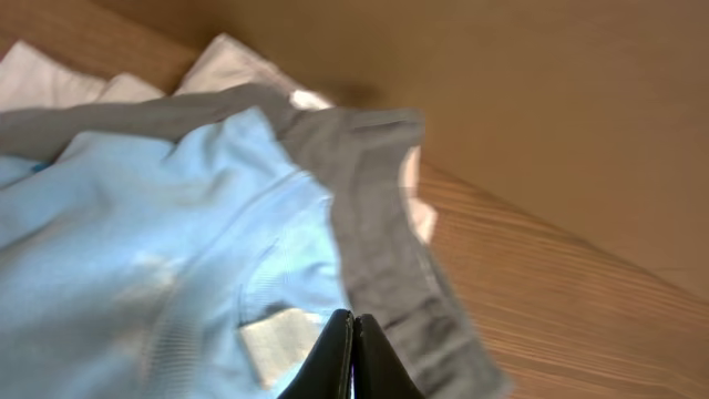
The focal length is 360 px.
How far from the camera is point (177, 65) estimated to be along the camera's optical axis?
10.68 inches

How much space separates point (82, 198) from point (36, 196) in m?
0.015

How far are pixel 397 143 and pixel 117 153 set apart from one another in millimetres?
140

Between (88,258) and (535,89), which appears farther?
(535,89)

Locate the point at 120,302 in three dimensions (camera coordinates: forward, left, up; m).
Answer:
(0.139, 0.092, -0.040)

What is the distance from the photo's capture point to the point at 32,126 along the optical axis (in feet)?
0.492

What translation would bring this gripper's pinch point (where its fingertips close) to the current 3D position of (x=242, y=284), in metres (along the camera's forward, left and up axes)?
(0.070, 0.051, -0.005)

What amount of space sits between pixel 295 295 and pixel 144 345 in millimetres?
68

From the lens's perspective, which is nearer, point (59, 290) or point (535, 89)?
point (59, 290)

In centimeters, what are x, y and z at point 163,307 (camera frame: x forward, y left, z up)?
(14.6, 7.9, -4.4)

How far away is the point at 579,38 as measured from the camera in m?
0.179

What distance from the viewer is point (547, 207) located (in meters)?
0.386

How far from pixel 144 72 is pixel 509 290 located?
15.59 inches

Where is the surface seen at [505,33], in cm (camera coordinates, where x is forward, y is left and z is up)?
(18.7, -7.9, 8.7)

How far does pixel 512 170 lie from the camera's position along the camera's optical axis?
32.6 centimetres

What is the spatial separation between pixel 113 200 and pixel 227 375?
0.087 metres

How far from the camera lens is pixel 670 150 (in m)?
0.245

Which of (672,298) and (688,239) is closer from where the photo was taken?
(688,239)

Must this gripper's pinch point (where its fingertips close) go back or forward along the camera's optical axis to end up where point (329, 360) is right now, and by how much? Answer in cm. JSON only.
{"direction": "back", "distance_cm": 3.0}

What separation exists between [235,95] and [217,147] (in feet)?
0.141

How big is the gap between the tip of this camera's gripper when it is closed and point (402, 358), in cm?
15.4

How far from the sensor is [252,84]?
0.674 ft

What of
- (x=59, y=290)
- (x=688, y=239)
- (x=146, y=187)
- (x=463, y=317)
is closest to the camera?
(x=59, y=290)

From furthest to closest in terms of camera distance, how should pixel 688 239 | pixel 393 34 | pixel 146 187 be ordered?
pixel 688 239 → pixel 393 34 → pixel 146 187

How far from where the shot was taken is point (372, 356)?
67mm

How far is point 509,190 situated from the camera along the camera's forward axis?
0.366m

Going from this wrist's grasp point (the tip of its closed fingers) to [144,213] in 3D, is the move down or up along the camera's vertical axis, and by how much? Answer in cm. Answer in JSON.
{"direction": "up", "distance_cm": 2.8}
